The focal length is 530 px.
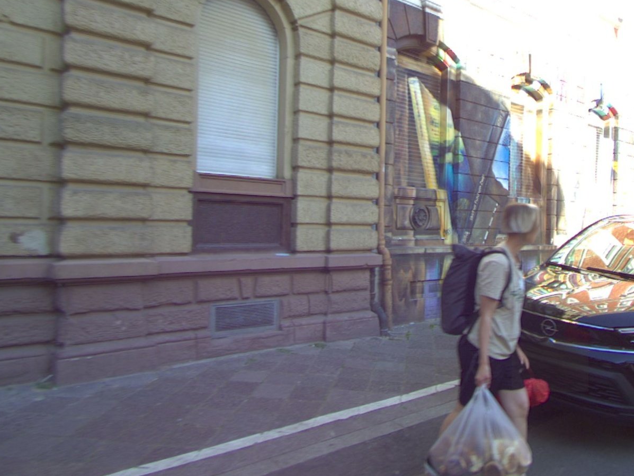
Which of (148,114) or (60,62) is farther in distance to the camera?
(148,114)

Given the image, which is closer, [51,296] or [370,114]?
[51,296]

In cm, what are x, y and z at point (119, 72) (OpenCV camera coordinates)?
(-172, -141, 485)

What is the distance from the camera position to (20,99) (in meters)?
4.64

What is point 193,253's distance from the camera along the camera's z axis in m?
5.44

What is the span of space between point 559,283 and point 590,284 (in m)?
0.22

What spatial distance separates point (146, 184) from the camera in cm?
508

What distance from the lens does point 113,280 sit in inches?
192

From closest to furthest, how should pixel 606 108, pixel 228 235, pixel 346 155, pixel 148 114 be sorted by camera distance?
1. pixel 148 114
2. pixel 228 235
3. pixel 346 155
4. pixel 606 108

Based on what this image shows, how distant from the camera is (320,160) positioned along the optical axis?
6.08 meters

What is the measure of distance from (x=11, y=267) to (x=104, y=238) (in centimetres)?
69

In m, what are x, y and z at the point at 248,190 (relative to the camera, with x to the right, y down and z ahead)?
(-0.72, -0.49, 5.71)

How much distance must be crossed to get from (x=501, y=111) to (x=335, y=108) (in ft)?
11.7

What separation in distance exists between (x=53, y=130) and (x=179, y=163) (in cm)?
105

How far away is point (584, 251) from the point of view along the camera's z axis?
179 inches

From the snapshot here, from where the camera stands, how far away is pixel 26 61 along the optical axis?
15.2 feet

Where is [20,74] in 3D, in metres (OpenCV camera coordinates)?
(-2.42, -1.30, 4.62)

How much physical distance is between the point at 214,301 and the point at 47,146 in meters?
1.99

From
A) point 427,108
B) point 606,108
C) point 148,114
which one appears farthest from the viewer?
point 606,108

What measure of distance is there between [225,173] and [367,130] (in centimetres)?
183

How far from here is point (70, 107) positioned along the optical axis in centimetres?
468

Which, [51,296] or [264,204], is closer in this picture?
[51,296]

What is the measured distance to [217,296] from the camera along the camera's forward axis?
17.9ft
